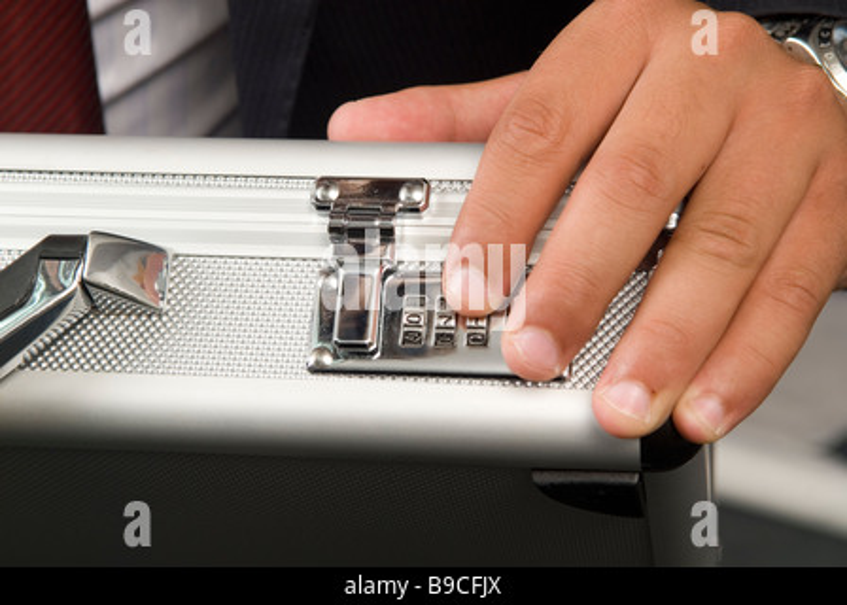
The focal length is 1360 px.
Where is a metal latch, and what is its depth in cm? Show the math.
Pixel: (388, 292)
Edge pixels: (320, 178), (437, 373)
Apparent span = sqrt((437 - 320)**2 + (373 - 178)**2) = 227 px
True span ~ 5.0 cm
Distance = focal length * true span / apparent span = 1360 * 5.0 / 227 = 30.0 cm
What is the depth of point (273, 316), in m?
0.302
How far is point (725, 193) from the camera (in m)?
0.301
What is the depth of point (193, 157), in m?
0.319
